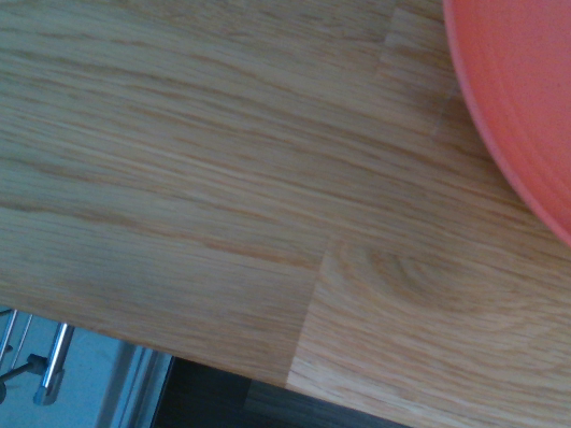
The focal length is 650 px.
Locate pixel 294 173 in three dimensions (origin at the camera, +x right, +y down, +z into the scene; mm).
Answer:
(3, -13, 214)

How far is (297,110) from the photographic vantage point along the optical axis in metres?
0.21

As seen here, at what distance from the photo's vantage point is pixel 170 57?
215 millimetres

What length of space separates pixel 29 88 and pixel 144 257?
0.07 meters

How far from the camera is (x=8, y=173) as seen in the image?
8.51 inches

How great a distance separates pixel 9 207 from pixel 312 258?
10.1 centimetres

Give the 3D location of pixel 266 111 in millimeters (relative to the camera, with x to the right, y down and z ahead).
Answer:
(-6, -34, 214)

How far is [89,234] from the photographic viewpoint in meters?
0.21

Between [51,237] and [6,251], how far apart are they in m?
0.01

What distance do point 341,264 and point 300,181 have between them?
3.0 centimetres

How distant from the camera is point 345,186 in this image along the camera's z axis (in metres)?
0.21

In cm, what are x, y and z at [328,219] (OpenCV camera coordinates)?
(1.4, 0.2, 21.4)

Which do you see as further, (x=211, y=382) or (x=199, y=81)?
(x=211, y=382)

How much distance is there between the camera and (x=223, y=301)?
214 mm

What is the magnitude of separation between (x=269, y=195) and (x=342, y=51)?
0.05m

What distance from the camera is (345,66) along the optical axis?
0.21 metres

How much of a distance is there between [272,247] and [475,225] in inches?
2.62

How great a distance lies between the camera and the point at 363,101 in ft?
0.70

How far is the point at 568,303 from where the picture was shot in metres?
0.21

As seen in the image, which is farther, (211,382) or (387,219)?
(211,382)

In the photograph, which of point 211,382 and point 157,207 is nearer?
point 157,207
